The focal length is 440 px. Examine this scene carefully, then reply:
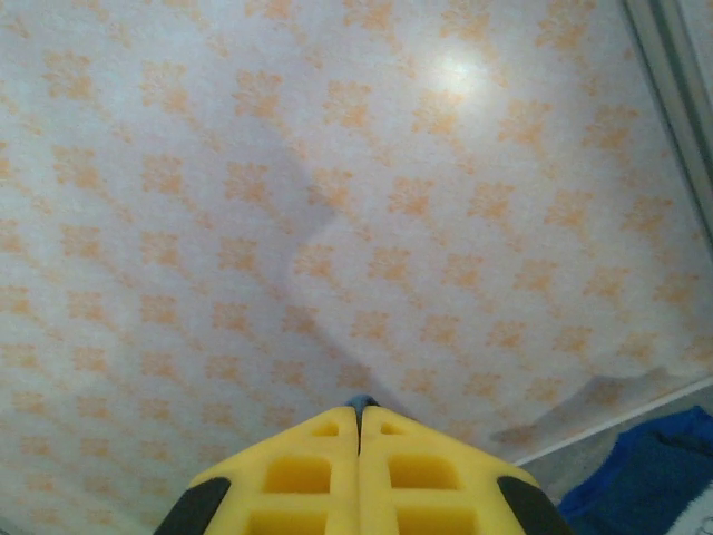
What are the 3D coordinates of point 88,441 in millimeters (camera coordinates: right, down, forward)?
(-431, 282, 682)

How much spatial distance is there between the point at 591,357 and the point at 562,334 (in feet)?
0.210

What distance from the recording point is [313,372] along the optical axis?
0.621 meters

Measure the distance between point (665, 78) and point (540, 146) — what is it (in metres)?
0.124

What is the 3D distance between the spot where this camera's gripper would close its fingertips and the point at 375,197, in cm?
42.0

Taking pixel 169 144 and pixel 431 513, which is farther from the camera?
pixel 169 144

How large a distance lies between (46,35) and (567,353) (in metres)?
0.715

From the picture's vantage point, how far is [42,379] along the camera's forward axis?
62.0 cm

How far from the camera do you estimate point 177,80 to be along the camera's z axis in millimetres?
437

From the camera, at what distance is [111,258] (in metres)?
0.531

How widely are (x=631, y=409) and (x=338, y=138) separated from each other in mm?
579

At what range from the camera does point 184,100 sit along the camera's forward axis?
1.462ft

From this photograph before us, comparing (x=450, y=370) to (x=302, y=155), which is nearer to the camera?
(x=302, y=155)

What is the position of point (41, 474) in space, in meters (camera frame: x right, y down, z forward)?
(-0.531, 0.349, 0.717)

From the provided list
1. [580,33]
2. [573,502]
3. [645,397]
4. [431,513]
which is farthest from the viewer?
[645,397]

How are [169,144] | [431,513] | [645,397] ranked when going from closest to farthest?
[431,513] → [169,144] → [645,397]

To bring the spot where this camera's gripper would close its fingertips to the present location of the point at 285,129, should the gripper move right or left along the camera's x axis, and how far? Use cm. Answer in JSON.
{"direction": "left", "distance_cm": 8.0}

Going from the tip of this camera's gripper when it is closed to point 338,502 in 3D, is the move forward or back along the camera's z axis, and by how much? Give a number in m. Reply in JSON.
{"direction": "back", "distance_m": 0.034}

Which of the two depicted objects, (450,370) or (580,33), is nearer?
(580,33)

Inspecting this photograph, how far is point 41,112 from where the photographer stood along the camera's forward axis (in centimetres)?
45.0

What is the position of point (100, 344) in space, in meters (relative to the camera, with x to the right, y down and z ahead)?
(-0.357, 0.111, 0.593)

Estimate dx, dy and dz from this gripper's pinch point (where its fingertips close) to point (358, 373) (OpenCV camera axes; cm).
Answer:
(-0.5, 12.2, 53.0)

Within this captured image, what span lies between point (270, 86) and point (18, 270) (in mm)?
396

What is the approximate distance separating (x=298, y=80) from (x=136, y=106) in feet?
0.561

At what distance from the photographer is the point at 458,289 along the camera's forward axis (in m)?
0.558

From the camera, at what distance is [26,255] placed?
528 mm

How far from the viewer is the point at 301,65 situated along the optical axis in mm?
431
